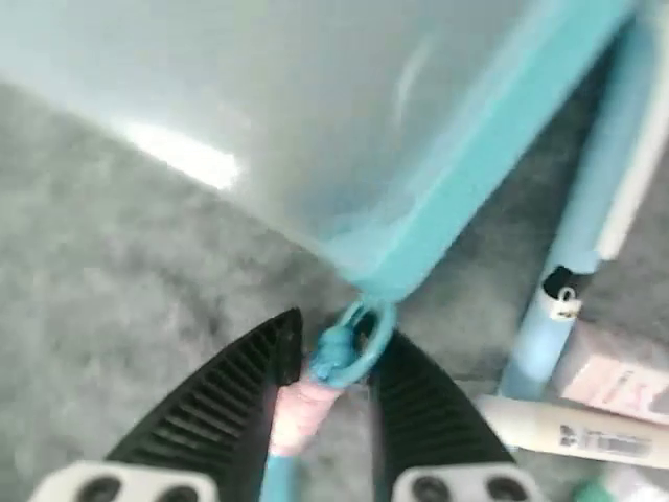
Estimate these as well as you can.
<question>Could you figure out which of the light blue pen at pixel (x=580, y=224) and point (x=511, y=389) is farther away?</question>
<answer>Point (x=511, y=389)</answer>
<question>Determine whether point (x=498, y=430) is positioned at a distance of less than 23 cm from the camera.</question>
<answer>Yes</answer>
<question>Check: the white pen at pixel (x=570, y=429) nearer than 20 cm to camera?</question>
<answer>Yes</answer>
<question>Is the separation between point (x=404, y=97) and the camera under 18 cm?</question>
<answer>Yes</answer>
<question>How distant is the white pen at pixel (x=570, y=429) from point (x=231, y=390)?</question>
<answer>About 9 cm</answer>
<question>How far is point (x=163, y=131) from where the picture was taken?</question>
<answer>About 10 cm</answer>
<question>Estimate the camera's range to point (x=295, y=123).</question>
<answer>About 10 cm</answer>
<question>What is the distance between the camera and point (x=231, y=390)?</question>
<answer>About 10 cm</answer>
